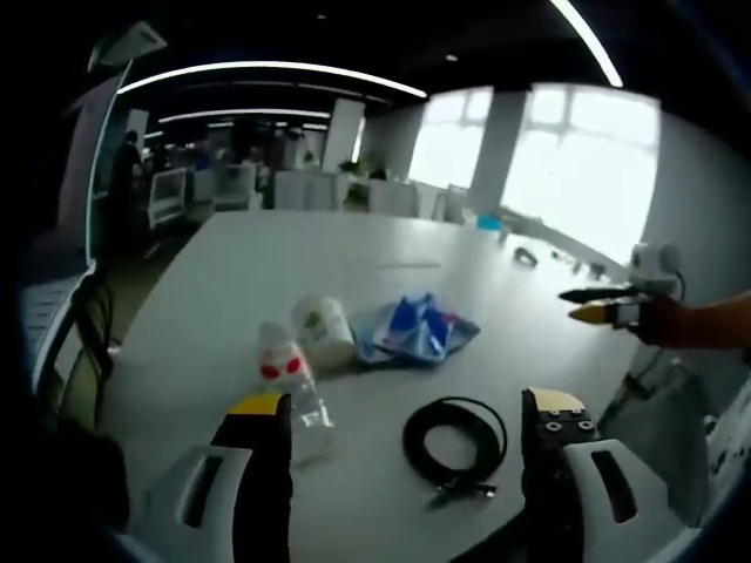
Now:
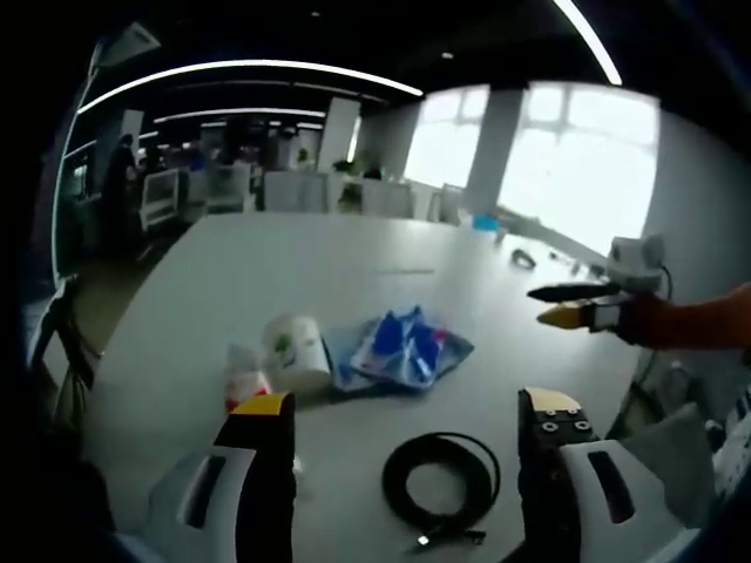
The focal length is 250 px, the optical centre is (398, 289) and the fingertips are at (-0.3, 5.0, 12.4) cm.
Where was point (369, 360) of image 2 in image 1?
[388, 336]
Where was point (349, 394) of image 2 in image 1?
[371, 366]
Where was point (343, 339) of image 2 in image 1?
[363, 320]
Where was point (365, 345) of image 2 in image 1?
[384, 324]
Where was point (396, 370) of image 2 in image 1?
[412, 345]
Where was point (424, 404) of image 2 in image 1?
[436, 376]
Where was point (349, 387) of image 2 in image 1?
[371, 359]
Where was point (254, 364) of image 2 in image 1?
[285, 339]
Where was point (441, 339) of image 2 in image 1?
[451, 322]
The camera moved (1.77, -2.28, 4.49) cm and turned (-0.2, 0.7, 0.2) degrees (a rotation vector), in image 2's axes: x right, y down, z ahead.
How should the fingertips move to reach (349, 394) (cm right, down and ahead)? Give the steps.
In image 1: (371, 366)
Lens distortion: too large to triangulate
Estimated depth ≈ 27.3 cm
Right of the camera ≈ -5.9 cm
Down from the camera ≈ 12.5 cm
From the fingertips = (right, down, depth) - fingertips = (-5.9, 12.5, 27.3) - (-0.3, 5.0, 12.4) = (-5.6, 7.5, 14.9) cm
Would closing now pinch that exact spot? no
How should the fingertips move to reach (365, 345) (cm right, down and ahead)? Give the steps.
In image 1: (384, 324)
Lens distortion: small
Without the rotation = (384, 324) rotated by (0.2, -0.7, -0.2) degrees = (381, 323)
Parallax in y = 323 - 345 = -22 px
Pixels from centre = 323 - 289 = 34 px
Depth = (focal length × move down - pixels from centre × move ahead) / parallax = (250 × (-2.28) - 34 × 4.49) / (-22) = (-570 - 152.66) / (-22) = -722.66 / (-22) = 32.8 cm
Right of the camera ≈ -4.5 cm
Down from the camera ≈ 7.6 cm
From the fingertips = (right, down, depth) - fingertips = (-4.5, 7.6, 32.8) - (-0.3, 5.0, 12.4) = (-4.2, 2.6, 20.4) cm
Would closing now pinch that exact spot? no
